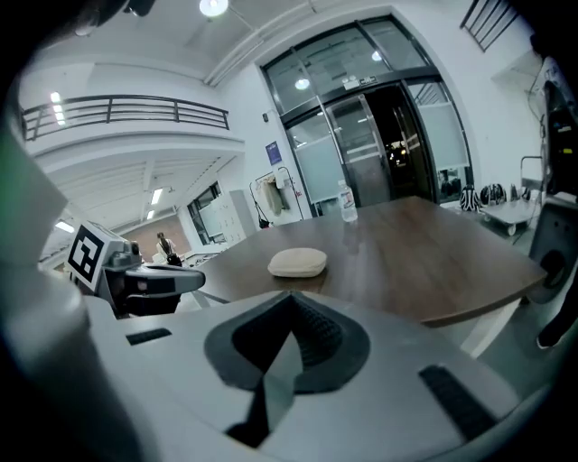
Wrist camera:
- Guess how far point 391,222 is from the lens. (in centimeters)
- Estimated at 45.7 cm.
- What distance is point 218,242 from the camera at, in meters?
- Its depth is about 5.175 m.
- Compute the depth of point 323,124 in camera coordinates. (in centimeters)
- Somewhere near 233.9 cm.
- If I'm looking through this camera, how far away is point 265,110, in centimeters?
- It's 239.9 cm away.
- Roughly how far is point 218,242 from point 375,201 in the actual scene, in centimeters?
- I'd say 550.0 cm.
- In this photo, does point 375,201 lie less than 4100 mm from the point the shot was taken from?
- yep
